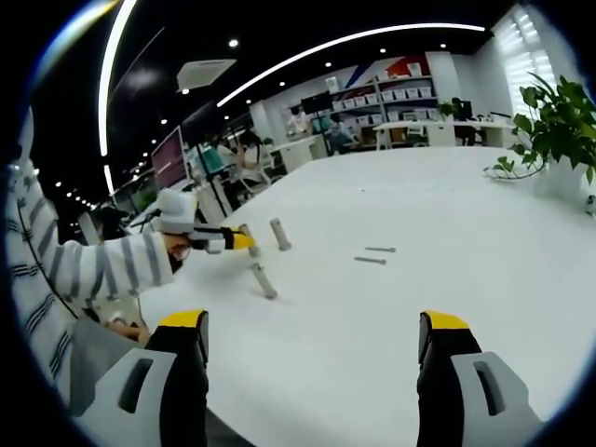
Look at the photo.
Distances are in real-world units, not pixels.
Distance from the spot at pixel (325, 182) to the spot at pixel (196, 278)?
approximately 53.5 cm
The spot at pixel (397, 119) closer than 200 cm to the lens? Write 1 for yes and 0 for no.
0
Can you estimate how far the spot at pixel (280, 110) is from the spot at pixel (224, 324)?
approximately 627.2 cm
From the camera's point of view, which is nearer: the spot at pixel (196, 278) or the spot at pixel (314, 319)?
the spot at pixel (314, 319)
